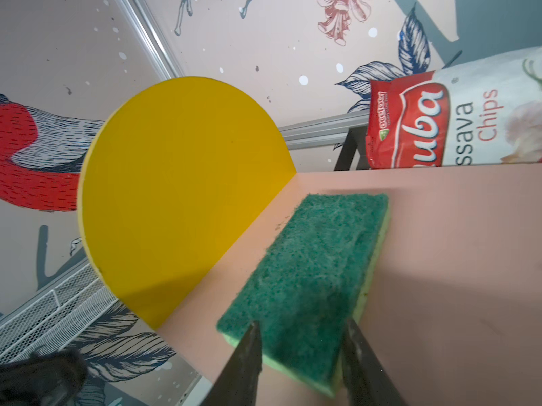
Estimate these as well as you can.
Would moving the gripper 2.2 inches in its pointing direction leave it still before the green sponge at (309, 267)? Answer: no
